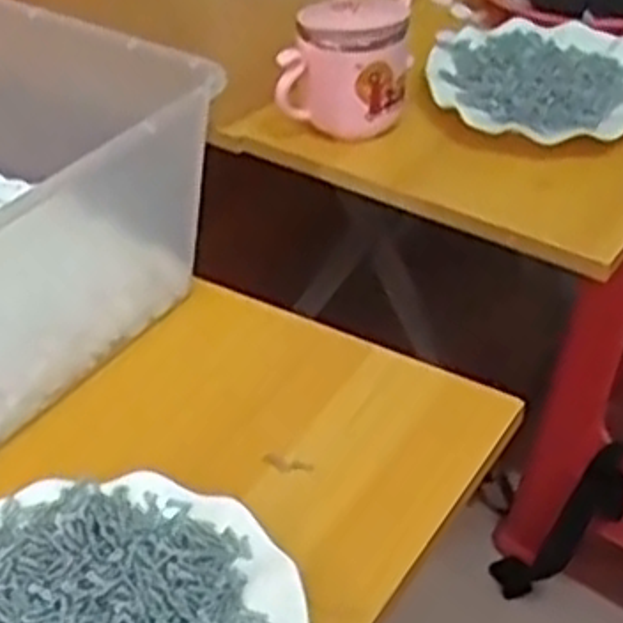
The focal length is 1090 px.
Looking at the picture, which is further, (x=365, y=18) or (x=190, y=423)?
(x=365, y=18)

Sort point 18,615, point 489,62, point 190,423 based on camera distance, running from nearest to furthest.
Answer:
point 18,615 < point 190,423 < point 489,62

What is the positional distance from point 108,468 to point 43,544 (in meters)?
0.11

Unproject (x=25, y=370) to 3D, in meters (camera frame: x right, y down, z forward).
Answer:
(-0.150, 0.032, 0.588)

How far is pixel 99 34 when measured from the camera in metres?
0.63

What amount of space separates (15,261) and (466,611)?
60.2 centimetres

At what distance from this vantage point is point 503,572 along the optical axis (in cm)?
108.2

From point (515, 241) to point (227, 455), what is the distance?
0.26 metres

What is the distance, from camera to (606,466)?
96.1cm

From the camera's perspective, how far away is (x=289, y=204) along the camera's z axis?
3.263 ft

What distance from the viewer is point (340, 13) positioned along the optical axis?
75.8cm

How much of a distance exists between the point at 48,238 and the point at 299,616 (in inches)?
12.06

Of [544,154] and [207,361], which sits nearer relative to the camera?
[207,361]

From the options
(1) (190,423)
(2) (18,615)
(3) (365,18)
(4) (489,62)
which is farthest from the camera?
(4) (489,62)

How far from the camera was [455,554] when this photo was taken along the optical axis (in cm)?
108.6

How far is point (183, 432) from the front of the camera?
607 millimetres

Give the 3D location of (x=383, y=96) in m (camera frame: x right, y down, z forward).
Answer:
(0.051, -0.153, 0.785)

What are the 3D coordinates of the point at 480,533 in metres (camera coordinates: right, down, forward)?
(0.177, 0.233, 1.128)

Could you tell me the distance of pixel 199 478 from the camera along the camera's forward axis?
1.931 ft

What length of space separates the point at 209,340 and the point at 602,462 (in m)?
0.47

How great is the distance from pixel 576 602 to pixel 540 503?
11.0 centimetres

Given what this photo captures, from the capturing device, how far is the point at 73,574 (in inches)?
19.27

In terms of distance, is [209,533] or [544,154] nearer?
[209,533]
